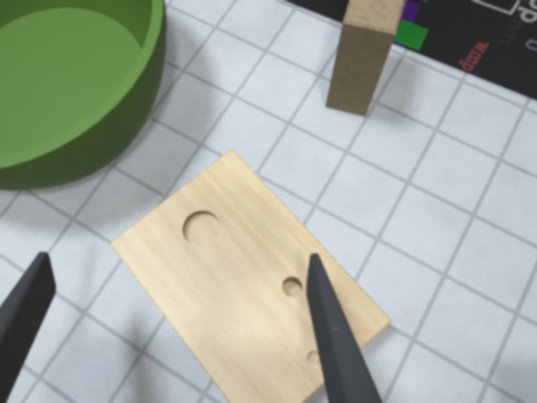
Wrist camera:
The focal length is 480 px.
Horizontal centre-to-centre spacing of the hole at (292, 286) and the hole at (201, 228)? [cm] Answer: 3.8
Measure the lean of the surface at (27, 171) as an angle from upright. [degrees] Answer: 6
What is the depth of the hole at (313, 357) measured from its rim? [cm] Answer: 0.3
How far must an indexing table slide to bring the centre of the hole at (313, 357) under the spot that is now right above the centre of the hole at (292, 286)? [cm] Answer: 2.4
